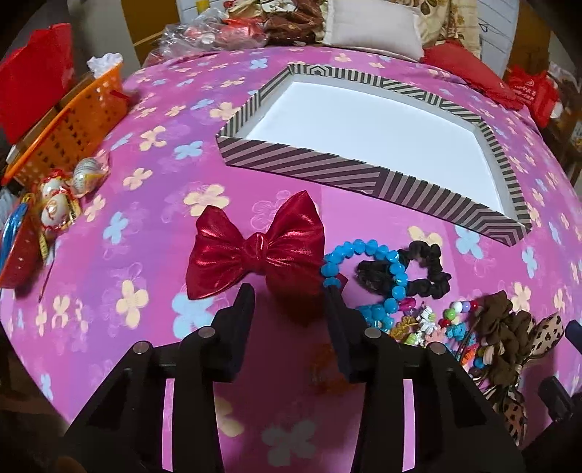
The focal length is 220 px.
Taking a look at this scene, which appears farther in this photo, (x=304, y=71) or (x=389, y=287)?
(x=304, y=71)

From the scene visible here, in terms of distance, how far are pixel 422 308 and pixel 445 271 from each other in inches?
1.82

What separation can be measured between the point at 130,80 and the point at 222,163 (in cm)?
58.4

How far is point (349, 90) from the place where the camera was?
11.19 inches

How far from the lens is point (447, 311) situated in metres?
0.129

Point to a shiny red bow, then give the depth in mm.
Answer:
(254,250), 143 mm

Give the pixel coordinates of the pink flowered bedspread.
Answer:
(127, 226)

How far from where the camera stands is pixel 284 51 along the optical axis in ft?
1.446

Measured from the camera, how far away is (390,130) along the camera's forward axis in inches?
9.20

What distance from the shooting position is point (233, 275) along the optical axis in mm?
147

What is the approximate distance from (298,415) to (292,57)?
61.3 cm

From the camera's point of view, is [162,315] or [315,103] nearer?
[162,315]

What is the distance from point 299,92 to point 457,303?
1.074 ft

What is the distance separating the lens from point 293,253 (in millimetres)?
142

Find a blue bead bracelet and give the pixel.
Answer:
[367,262]

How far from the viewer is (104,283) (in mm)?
156

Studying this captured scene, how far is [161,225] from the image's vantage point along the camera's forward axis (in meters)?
0.183

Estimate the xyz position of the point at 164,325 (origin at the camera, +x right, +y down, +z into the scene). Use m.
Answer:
(-0.092, 0.065, 0.139)

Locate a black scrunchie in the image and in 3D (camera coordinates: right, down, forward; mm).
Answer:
[429,265], at (107, 20, 144)

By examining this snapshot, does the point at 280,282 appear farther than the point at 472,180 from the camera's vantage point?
No

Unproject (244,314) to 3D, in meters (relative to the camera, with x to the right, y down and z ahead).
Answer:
(-0.018, 0.032, 0.089)
